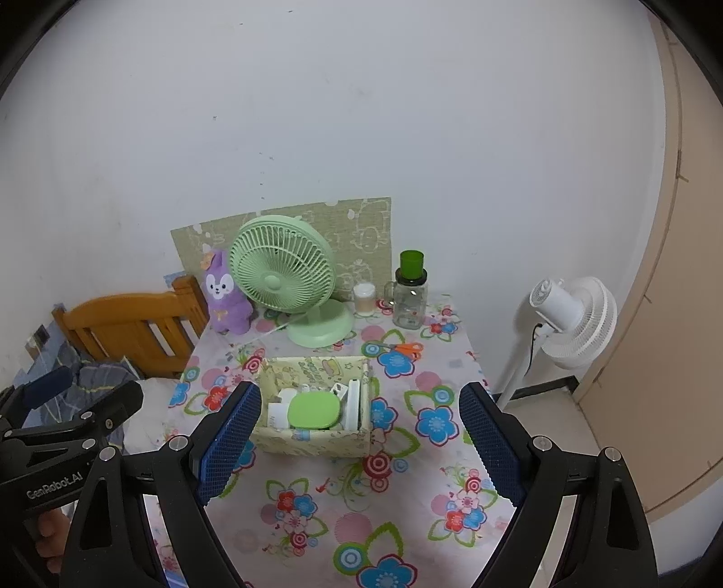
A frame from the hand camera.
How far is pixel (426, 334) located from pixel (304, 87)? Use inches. 25.0 inches.
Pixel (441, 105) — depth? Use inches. 18.7 inches.
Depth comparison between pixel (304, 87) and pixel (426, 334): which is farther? Pixel (426, 334).
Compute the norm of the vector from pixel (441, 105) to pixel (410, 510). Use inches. 30.7 inches.
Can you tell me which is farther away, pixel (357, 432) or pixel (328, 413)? Pixel (328, 413).
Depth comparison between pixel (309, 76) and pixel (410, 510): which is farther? Pixel (309, 76).
